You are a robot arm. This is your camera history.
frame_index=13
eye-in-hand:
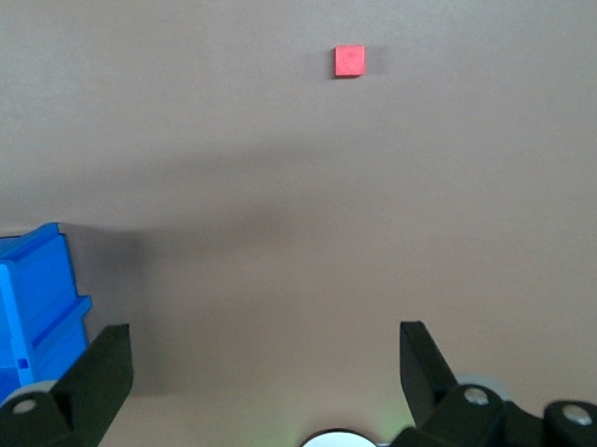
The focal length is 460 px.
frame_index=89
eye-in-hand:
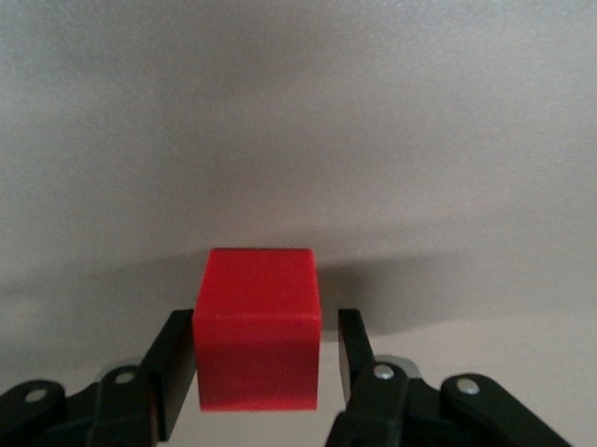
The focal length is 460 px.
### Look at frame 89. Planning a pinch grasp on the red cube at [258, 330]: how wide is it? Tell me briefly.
A gripper closing on the red cube at [258, 330] needs an opening of about 4 cm.

